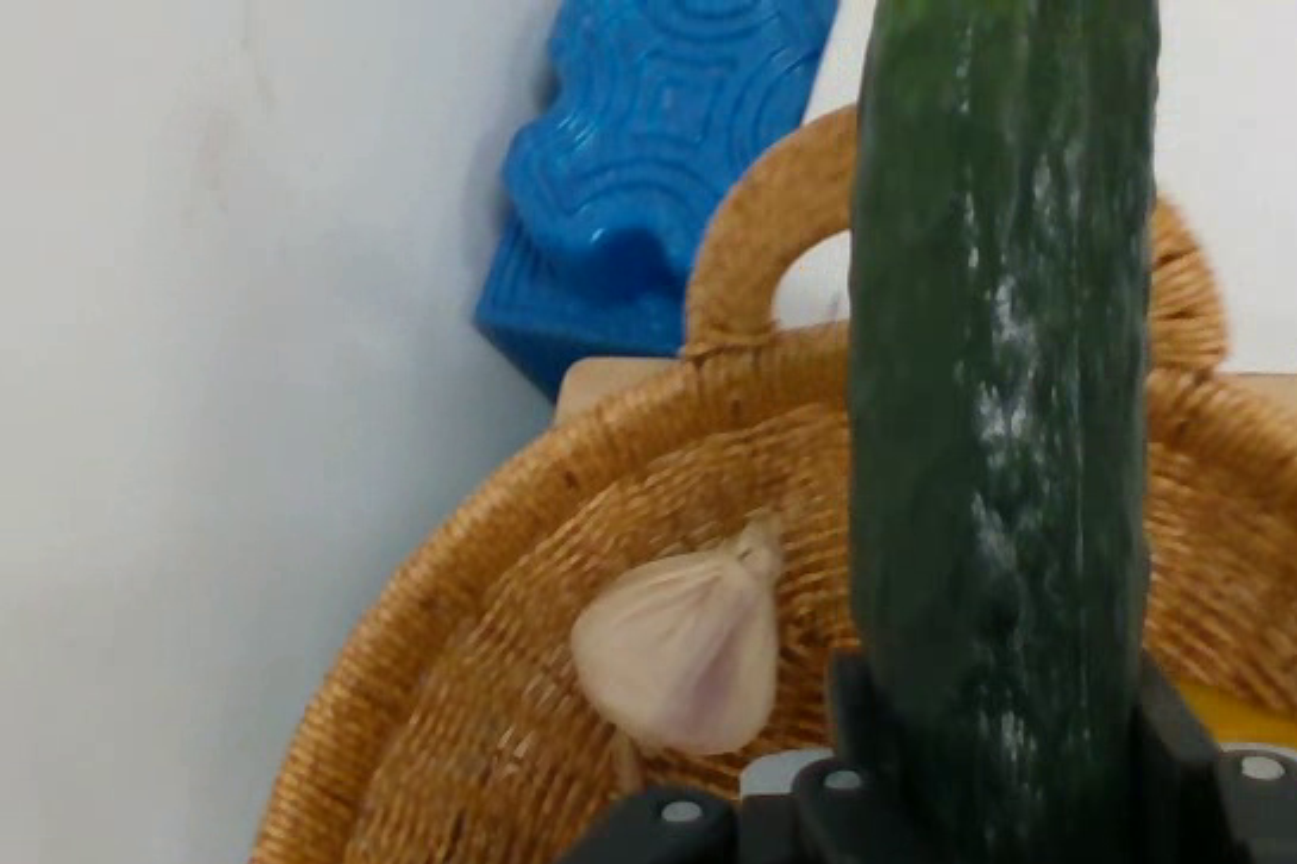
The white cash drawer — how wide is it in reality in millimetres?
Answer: I don't see the white cash drawer anywhere in the frame.
How far away from the viewer does the garlic bulb sit in millimetres?
Answer: 320 mm
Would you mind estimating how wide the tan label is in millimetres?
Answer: No tan label in view, so I can't say.
